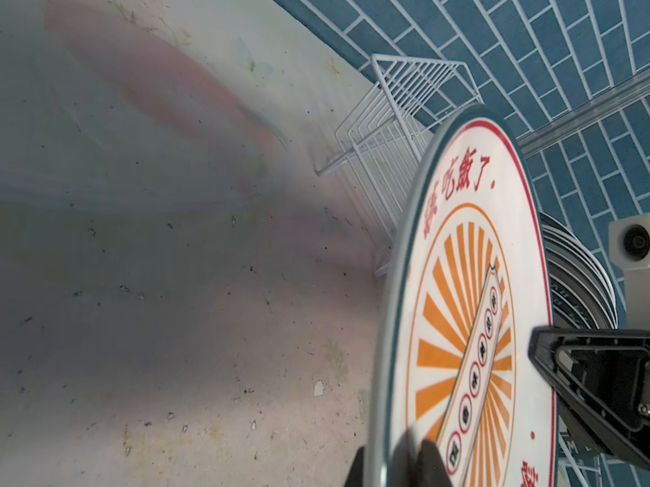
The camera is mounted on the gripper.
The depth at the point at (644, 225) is 18.9 cm.
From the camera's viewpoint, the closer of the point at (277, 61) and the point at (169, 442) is the point at (169, 442).
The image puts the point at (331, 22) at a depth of 52.0 cm.
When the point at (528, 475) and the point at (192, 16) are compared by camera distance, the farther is the point at (192, 16).
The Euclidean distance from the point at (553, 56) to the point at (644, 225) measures 54.0 cm.
